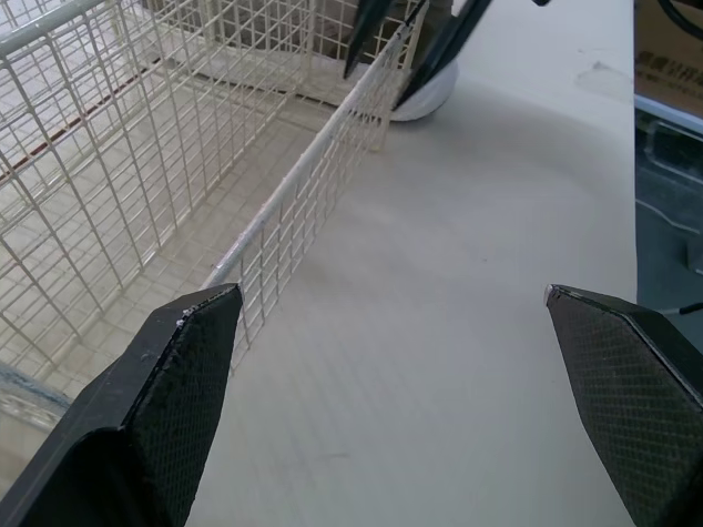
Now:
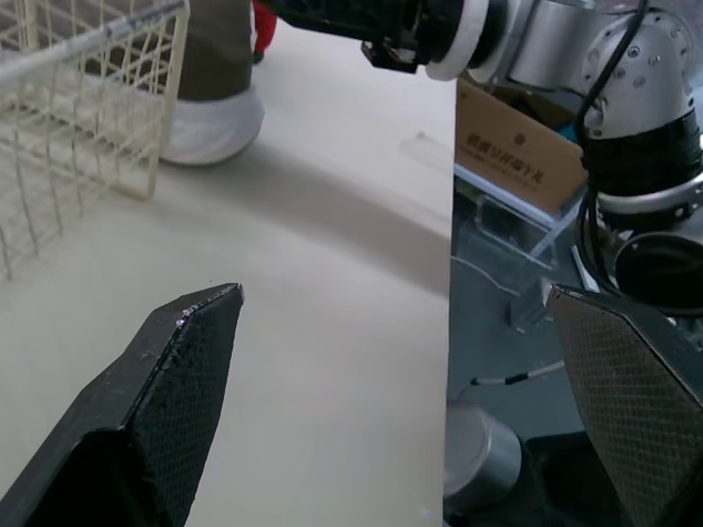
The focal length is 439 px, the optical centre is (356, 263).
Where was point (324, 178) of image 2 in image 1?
[512, 119]
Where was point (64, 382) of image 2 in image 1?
[364, 275]
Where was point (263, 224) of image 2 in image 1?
[469, 163]
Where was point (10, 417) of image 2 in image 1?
[341, 294]
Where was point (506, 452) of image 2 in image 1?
hidden
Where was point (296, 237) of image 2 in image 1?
[497, 172]
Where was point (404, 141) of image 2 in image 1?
[581, 75]
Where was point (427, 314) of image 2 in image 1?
[618, 233]
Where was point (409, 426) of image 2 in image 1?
hidden
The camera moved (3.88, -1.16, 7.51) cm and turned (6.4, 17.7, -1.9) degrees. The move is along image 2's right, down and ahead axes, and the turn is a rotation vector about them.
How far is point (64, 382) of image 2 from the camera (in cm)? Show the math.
Same point in image 1: (364, 275)
Lens distortion: small
Without the rotation = (364, 275) rotated by (-6.4, -17.7, 1.9) degrees = (223, 324)
Parallax in x = 223 − 64 = 159 px
Pixels from centre = 223 − 356 = -133 px
Depth = (focal length × move right − pixels from centre × move ahead) ÷ parallax = (439 × 3.88 − (-133) × 7.51) ÷ 159 = (1703.32 − (-998.83)) ÷ 159 = 2702.15 ÷ 159 = 17.0 cm
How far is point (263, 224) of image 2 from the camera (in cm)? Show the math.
Same point in image 1: (469, 163)
Lens distortion: small
Without the rotation = (469, 163) rotated by (-6.4, -17.7, 1.9) degrees = (332, 217)
Parallax in x = 332 − 263 = 69 px
Pixels from centre = 332 − 356 = -24 px
Depth = (focal length × move right − pixels from centre × move ahead) ÷ parallax = (439 × 3.88 − (-24) × 7.51) ÷ 69 = (1703.32 − (-180.24)) ÷ 69 = 1883.56 ÷ 69 = 27.3 cm
